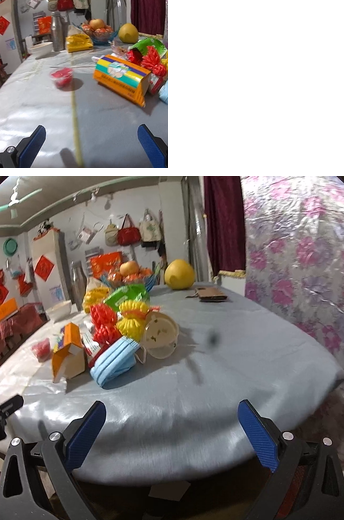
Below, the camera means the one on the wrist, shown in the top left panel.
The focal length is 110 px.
Prompt: Estimate the distance between the camera and the steel flask @ <57, 32>.
A) 257 millimeters
B) 128 millimeters
C) 519 millimeters
Response: C)

Prompt: Can you tell how far the table @ <110, 132> is from the camera?
A) 137 millimeters
B) 301 millimeters
Response: A)

Prompt: i need the depth for the white bowl @ <40, 48>
A) 444 millimeters
B) 165 millimeters
C) 271 millimeters
D) 730 millimeters
Response: A)

Prompt: Find the difference in distance from the camera, the yellow tissue pack @ <79, 43> versus the orange carton @ <120, 78>.
A) 173 millimeters
B) 324 millimeters
C) 92 millimeters
Response: B)

